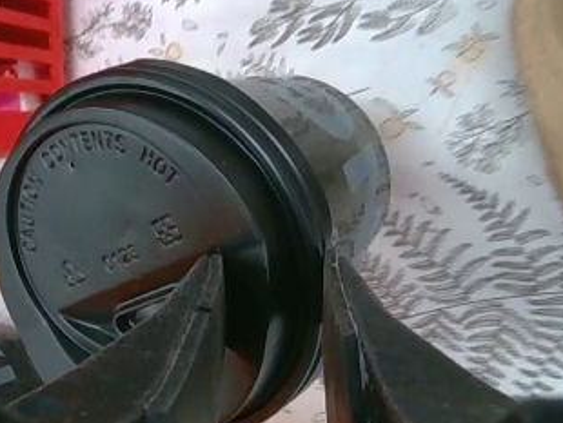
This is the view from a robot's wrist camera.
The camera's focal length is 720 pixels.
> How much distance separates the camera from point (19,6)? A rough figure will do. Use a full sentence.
In this image, the depth of point (19,6) is roughly 12 in.
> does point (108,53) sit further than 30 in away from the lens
no
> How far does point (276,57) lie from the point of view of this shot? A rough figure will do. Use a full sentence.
From where the picture was taken, point (276,57) is about 12 in away.
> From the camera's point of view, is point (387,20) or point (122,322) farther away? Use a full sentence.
Comparing point (122,322) with point (387,20), the object at greater depth is point (387,20).
